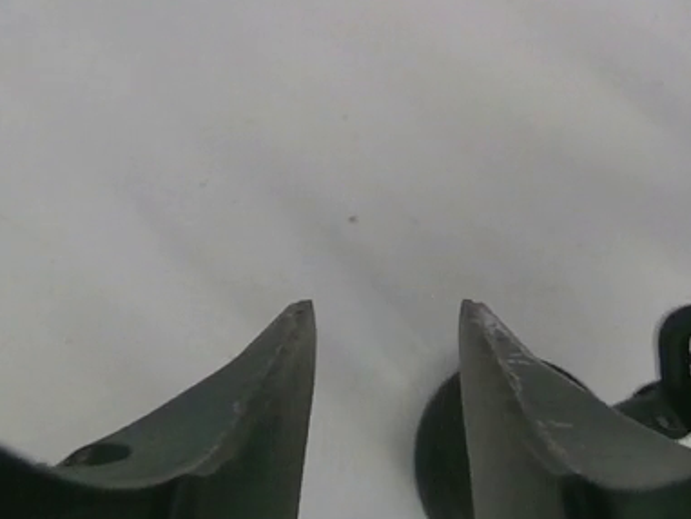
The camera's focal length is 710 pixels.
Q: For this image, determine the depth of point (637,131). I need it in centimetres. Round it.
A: 48 cm
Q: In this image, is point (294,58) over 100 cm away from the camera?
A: no
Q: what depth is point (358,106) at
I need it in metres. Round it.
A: 0.45 m
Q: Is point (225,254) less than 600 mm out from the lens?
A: yes
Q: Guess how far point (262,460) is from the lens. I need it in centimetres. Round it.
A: 9 cm
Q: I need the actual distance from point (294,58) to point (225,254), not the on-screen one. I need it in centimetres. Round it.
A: 14 cm
